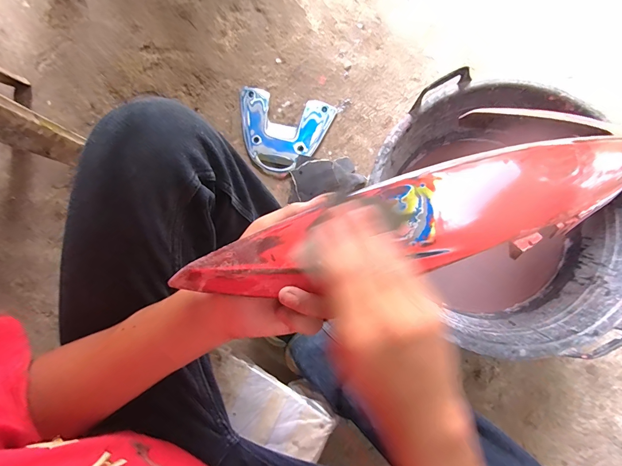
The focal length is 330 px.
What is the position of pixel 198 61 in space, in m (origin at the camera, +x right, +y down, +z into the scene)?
(-0.262, -0.401, 0.796)

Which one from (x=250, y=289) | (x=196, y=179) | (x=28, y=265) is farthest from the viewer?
(x=28, y=265)

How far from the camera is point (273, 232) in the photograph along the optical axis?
0.838ft

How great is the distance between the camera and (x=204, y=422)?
0.367m

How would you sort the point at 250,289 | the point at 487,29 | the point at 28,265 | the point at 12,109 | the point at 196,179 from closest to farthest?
the point at 250,289
the point at 196,179
the point at 12,109
the point at 28,265
the point at 487,29

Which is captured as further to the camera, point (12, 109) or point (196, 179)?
point (12, 109)

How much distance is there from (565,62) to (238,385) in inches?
39.72

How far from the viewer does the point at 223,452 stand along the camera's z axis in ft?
1.192

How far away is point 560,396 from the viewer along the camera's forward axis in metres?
0.658

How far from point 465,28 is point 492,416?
2.883 ft

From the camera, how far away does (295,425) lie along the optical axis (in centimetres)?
51.0

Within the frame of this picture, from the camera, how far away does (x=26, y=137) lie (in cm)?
44.4

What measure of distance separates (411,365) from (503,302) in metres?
0.533

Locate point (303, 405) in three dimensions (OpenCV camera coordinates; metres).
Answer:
(-0.012, 0.270, 0.519)

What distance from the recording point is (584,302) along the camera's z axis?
1.805 ft

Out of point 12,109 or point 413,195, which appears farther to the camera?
point 12,109

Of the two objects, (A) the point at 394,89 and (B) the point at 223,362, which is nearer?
(B) the point at 223,362

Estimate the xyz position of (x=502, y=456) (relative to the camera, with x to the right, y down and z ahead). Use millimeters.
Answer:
(216, 252, 364)

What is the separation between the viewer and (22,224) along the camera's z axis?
73.6cm

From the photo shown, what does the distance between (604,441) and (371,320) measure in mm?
788

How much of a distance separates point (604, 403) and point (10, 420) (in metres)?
0.934

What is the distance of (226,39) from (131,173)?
0.678 m

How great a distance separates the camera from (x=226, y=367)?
20.91 inches
